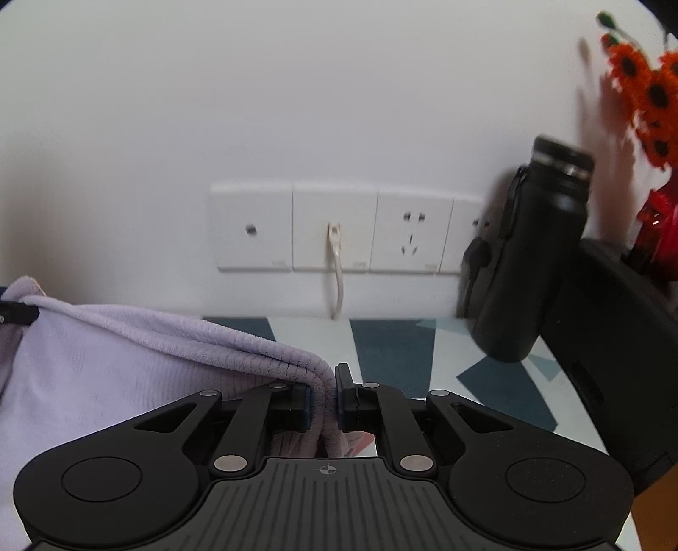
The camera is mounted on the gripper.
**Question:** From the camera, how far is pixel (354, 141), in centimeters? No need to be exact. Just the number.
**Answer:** 29

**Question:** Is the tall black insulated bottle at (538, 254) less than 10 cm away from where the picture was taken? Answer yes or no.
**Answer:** No.

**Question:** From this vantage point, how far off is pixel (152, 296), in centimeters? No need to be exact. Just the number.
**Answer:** 37

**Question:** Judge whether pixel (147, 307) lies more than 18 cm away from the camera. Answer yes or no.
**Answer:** Yes.

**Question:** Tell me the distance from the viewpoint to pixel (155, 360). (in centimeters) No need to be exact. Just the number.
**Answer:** 14

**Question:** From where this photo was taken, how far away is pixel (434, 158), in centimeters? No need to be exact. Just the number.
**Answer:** 30

